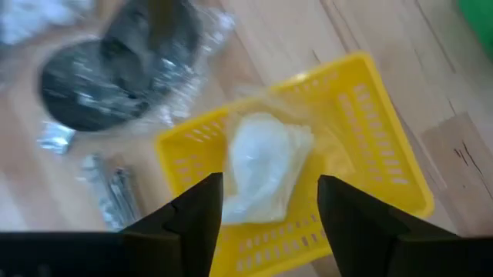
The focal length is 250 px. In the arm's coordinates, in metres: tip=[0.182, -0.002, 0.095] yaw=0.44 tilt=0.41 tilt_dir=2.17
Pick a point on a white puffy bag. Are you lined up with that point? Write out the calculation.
White puffy bag: pixel (266, 166)
Spot straight below the gripper: (268, 172)
Gap right in the picture ≈ -0.001 m
Gap up in the picture ≈ 0.004 m
Picture right, in the arm's axes = (cos(yaw), sin(yaw)) = (cos(0.44), sin(0.44)) = (0.905, 0.426)
Picture up, in the arm's axes = (-sin(yaw), cos(yaw)) = (-0.426, 0.905)
Move = gap right × picture right + gap up × picture up = -0.001 × (0.905, 0.426) + 0.004 × (-0.426, 0.905) = (-0.003, 0.003) m
Target = tip + move = (0.182, -0.002) + (-0.003, 0.003) = (0.179, 0.001) m
Length of the move = √((-0.003)² + 0.003²) = 0.004 m
Lined up (within 0.02 m)? 0.004 < 0.02, so yes
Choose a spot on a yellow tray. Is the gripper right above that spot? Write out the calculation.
Yellow tray: pixel (361, 115)
Spot straight below the gripper: (268, 172)
Gap right in the picture ≈ 0.068 m
Gap up in the picture ≈ 0.040 m
Picture right, in the arm's axes = (cos(yaw), sin(yaw)) = (cos(0.44), sin(0.44)) = (0.905, 0.426)
Picture up, in the arm's axes = (-sin(yaw), cos(yaw)) = (-0.426, 0.905)
Move = gap right × picture right + gap up × picture up = 0.068 × (0.905, 0.426) + 0.040 × (-0.426, 0.905) = (0.045, 0.065) m
Target = tip + move = (0.182, -0.002) + (0.045, 0.065) = (0.227, 0.063) m
Length of the move = √(0.045² + 0.065²) = 0.079 m
Lined up (within 0.02 m)? 0.079 ≥ 0.02, so no
